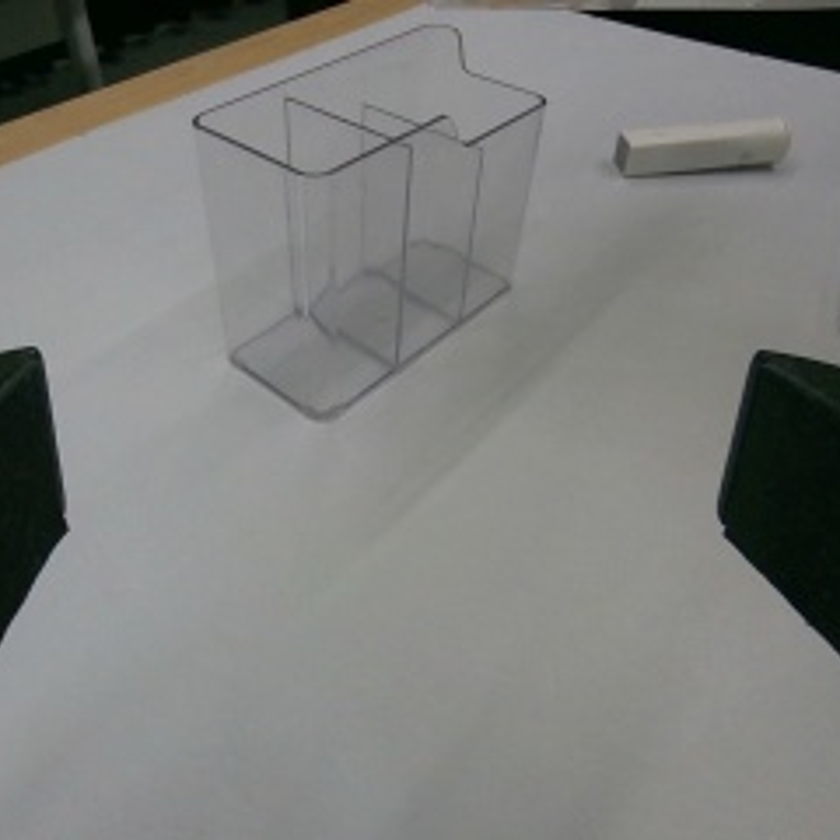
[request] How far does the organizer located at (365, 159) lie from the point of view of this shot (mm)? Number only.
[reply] 230
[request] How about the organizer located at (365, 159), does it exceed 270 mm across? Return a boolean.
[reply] false
